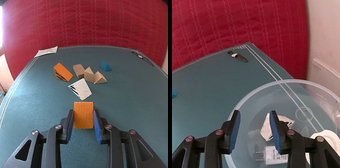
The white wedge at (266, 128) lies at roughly 0.157 metres from the camera.
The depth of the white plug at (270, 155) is 0.114 metres.
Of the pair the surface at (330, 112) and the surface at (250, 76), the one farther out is the surface at (250, 76).
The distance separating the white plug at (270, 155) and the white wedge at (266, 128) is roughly 0.049 metres.
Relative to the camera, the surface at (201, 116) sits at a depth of 0.212 metres.
